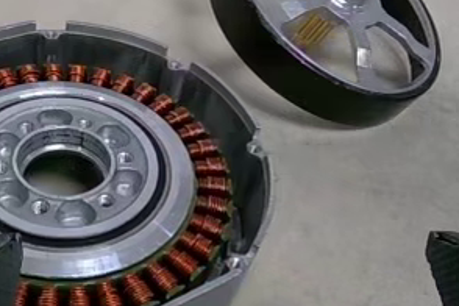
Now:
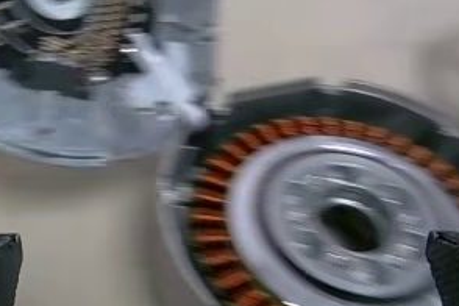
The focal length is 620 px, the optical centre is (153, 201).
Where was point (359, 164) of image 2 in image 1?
[77, 107]
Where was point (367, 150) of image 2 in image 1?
[87, 92]
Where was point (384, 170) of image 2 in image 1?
[104, 110]
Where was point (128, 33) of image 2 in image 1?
out of view
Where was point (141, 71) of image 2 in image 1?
out of view
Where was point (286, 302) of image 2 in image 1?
out of view
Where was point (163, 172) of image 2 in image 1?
out of view
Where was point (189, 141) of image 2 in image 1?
out of view
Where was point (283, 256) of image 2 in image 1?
out of view
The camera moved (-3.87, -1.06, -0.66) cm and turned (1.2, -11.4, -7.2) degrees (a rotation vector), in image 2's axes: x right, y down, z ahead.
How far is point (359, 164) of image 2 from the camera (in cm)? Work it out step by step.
Same point in image 1: (77, 107)
Lens distortion: small
Without the rotation = (77, 107) rotated by (-1.2, 11.4, 7.2) degrees = (212, 119)
Shift in x = 212 - 359 = -147 px
Pixels from centre = 212 - 153 = 59 px
Depth = (focal length * move right - pixels from centre * move ahead) / shift = (620 * (-3.87) - 59 * (-0.66)) / (-147) = (-2399.4 - (-38.94)) / (-147) = -2360.46 / (-147) = 16.1 cm
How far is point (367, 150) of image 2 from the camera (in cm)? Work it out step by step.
Same point in image 1: (87, 92)
Lens distortion: small
Without the rotation = (87, 92) rotated by (-1.2, 11.4, 7.2) degrees = (224, 106)
Shift in x = 224 - 367 = -143 px
Pixels from centre = 224 - 153 = 71 px
Depth = (focal length * move right - pixels from centre * move ahead) / shift = (620 * (-3.87) - 71 * (-0.66)) / (-143) = (-2399.4 - (-46.86)) / (-143) = -2352.54 / (-143) = 16.5 cm
